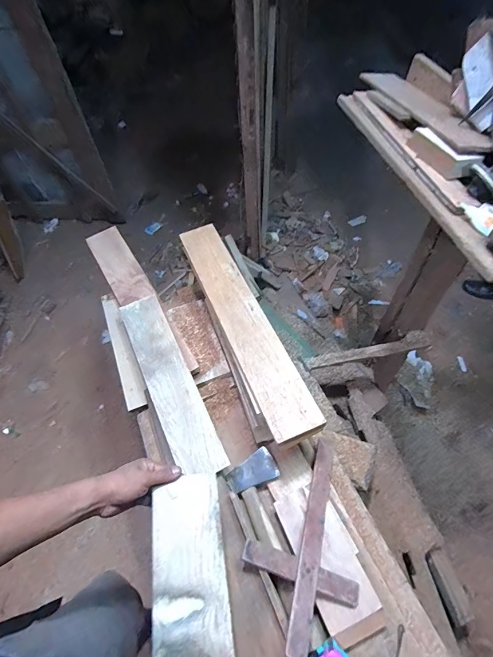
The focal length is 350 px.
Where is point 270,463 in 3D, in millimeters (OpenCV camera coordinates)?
(55, 305, 774)

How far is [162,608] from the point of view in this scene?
478 millimetres

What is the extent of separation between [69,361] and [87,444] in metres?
0.478

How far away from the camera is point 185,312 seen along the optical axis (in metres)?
1.051

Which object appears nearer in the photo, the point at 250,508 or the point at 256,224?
the point at 250,508

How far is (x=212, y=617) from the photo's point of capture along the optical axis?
0.482 metres

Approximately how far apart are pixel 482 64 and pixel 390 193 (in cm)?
188.5

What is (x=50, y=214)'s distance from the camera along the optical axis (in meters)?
2.387

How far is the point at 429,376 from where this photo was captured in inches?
69.52

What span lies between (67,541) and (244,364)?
44.55 inches

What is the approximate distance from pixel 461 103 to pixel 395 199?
6.027ft

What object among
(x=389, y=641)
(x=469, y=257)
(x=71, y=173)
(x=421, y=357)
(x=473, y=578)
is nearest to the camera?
(x=469, y=257)

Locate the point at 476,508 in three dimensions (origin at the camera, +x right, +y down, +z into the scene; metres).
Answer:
(0.978, 0.765, 1.443)

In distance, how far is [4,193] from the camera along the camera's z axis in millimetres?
2222

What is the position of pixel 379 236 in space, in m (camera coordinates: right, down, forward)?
(0.878, -0.608, 2.299)

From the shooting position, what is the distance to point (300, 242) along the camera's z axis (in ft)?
7.164

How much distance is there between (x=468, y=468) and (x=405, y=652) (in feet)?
3.799

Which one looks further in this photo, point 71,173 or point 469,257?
point 71,173

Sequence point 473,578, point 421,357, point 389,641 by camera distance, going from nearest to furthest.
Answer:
1. point 389,641
2. point 473,578
3. point 421,357

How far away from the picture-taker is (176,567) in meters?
0.509

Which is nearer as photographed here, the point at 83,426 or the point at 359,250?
the point at 83,426

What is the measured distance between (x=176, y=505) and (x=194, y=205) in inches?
89.36

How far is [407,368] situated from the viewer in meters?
1.790
